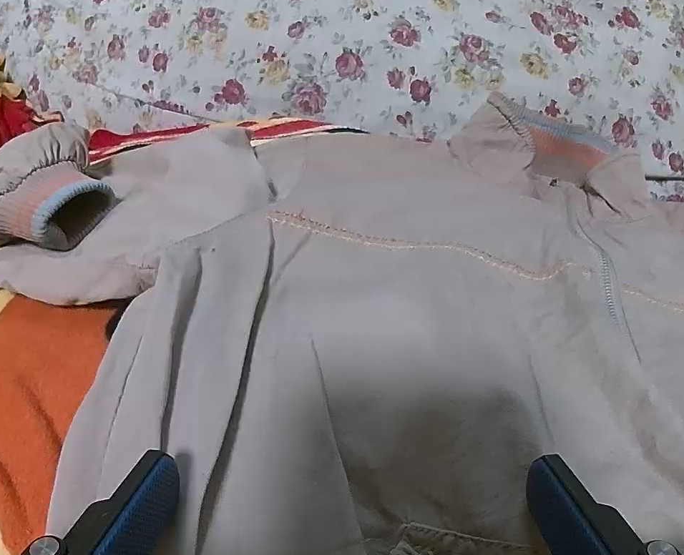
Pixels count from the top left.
**Please report the distance between the lens and the surface at x=632, y=48.
a: 333mm b: 636mm**
a

**i need the depth for the surface at x=523, y=430
a: 122mm b: 76mm**
a

**Could you check if the surface at x=452, y=39 is closer to the camera than 260mm?
a: Yes b: No**
b

**What's the distance to the surface at x=316, y=28 from the camera position?
a: 367mm b: 664mm**
a

**Need depth of the surface at x=375, y=528 from the camera.
a: 72mm b: 33mm c: 106mm d: 48mm**
c

**How far away from the viewer does the surface at x=222, y=523 sit?
a: 456mm b: 103mm c: 217mm d: 49mm**
b

**Not the pixel distance, the real one: how far is the surface at x=632, y=48 from the surface at x=375, y=528?
a: 476mm b: 1037mm c: 4928mm d: 2260mm**
a

**How far is the surface at x=117, y=467 from me, looking through this camera?
a: 104mm b: 173mm**
a

